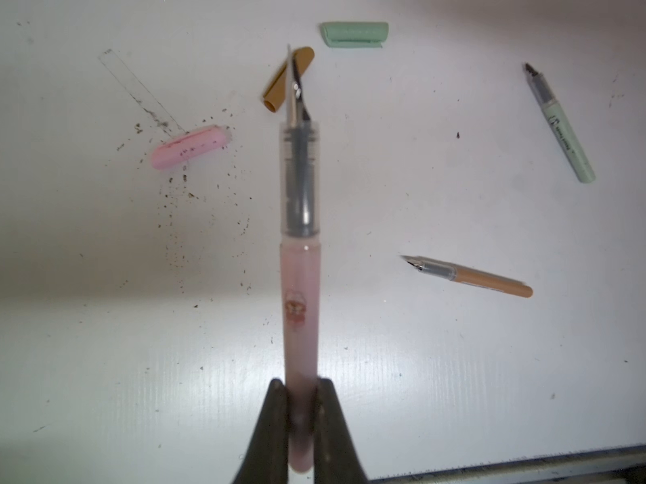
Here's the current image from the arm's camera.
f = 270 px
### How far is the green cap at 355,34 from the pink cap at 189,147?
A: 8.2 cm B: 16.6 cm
B

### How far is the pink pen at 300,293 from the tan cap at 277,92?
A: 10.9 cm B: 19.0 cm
B

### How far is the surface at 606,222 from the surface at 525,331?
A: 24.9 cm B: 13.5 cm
B

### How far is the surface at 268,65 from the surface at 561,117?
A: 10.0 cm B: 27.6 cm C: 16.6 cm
B

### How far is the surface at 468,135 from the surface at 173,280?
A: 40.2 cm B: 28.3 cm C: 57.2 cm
B

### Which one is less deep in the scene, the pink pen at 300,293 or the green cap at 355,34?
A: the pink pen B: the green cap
A

